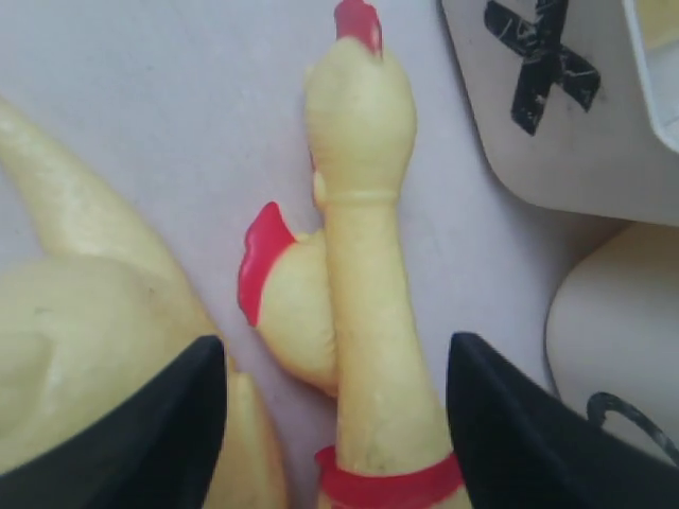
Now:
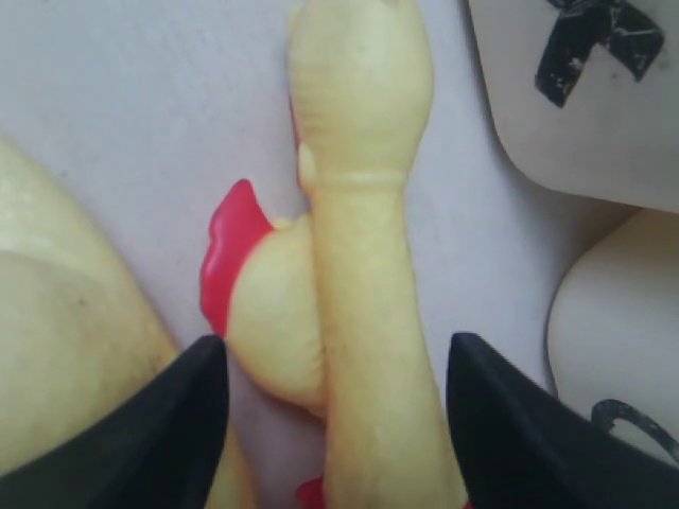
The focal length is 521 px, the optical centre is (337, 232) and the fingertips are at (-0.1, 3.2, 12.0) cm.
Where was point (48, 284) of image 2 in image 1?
[126, 279]
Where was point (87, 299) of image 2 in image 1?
[155, 289]
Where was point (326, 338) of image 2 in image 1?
[336, 326]
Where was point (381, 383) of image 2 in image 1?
[378, 358]
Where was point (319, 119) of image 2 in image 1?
[326, 152]
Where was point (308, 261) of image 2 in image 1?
[322, 265]
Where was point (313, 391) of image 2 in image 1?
[328, 371]
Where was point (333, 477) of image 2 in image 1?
[343, 436]
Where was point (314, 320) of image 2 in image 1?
[327, 313]
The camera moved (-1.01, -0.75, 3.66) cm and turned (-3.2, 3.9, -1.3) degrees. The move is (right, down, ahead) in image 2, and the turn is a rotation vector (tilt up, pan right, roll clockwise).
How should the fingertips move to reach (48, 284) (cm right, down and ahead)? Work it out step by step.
Match in image 1: (126, 279)
Lens distortion: small
Without the rotation = (126, 279) rotated by (3.2, -3.9, 1.3) degrees = (84, 245)
Shift in y = 245 - 284 = -39 px
Pixels from centre = 245 - 232 = 13 px
Depth = (focal length * move down - pixels from centre * move ahead) / shift = (521 * (-0.75) - 13 * 3.66) / (-39) = (-390.75 - 47.58) / (-39) = -438.33 / (-39) = 11.2 cm
Right of the camera = (x - centre x) * depth / focal length = (48 - 337) * 11.2 / 521 = -6.2 cm
Down from the camera = (y - centre y) * depth / focal length = (284 - 232) * 11.2 / 521 = 1.1 cm
Offset = (right, down, depth) - fingertips = (-6.2, 1.1, 11.2) - (-0.1, 3.2, 12.0) = (-6.1, -2.1, -0.8) cm
Between the fingers? no
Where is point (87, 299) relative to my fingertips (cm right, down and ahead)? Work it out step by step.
Match in image 1: (155, 289)
Lens distortion: small
Without the rotation = (155, 289) rotated by (3.2, -3.9, 1.3) degrees = (114, 256)
Shift in y = 256 - 299 = -43 px
Pixels from centre = 256 - 232 = 24 px
Depth = (focal length * move down - pixels from centre * move ahead) / shift = (521 * (-0.75) - 24 * 3.66) / (-43) = (-390.75 - 87.84) / (-43) = -478.59 / (-43) = 11.1 cm
Right of the camera = (x - centre x) * depth / focal length = (87 - 337) * 11.1 / 521 = -5.3 cm
Down from the camera = (y - centre y) * depth / focal length = (299 - 232) * 11.1 / 521 = 1.4 cm
Offset = (right, down, depth) - fingertips = (-5.3, 1.4, 11.1) - (-0.1, 3.2, 12.0) = (-5.2, -1.8, -0.9) cm
Between the fingers? no
